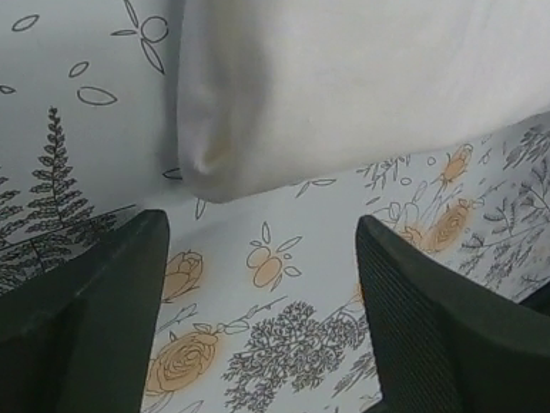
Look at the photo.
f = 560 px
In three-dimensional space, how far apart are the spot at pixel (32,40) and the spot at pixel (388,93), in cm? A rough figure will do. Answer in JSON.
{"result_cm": 9}
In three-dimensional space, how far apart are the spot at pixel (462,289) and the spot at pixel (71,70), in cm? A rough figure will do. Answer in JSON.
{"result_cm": 9}
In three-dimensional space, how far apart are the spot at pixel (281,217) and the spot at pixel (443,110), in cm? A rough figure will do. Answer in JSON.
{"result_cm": 6}
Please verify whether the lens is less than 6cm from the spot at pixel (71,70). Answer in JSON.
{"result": false}
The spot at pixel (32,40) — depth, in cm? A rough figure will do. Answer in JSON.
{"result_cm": 11}
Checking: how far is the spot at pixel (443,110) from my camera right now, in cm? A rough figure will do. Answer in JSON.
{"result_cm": 17}
